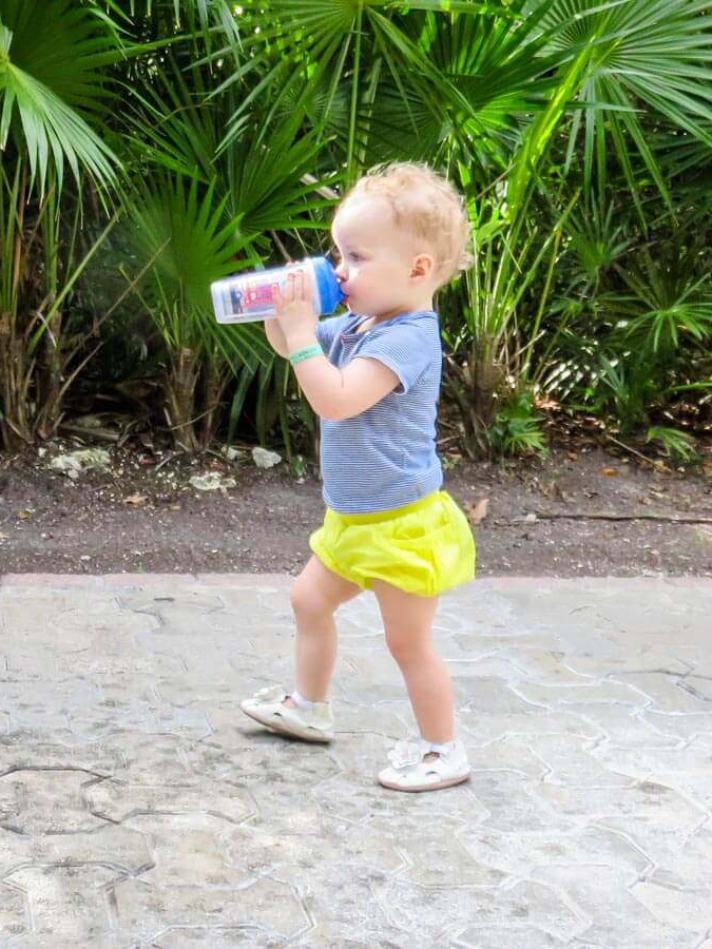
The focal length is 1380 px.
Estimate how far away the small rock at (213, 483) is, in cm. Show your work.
Edge pixels: (189, 481), (236, 481)
Real size ≈ 19.4 cm
Size in the image = 236 - 189 = 47 px
Depth = focal length · real size / size in the image = 1380 · 19.4 / 47 = 569.6 cm
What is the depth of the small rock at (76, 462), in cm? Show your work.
Edge pixels: (50, 468), (109, 454)
Real size ≈ 25.1 cm
Size in the image = √((109 - 50)² + (468 - 454)²) = 61 px
Depth = focal length · real size / size in the image = 1380 · 25.1 / 61 = 567.8 cm
